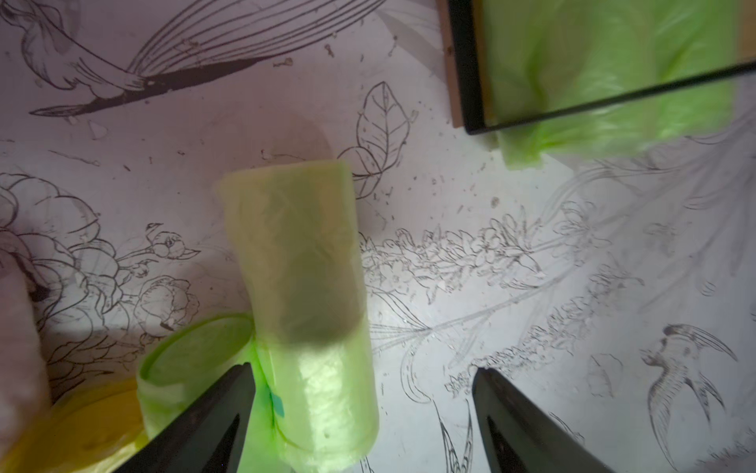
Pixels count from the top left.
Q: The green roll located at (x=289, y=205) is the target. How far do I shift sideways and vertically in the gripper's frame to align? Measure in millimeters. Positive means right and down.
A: [-27, -53]
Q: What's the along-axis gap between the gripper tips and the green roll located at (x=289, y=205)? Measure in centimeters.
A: 2.7
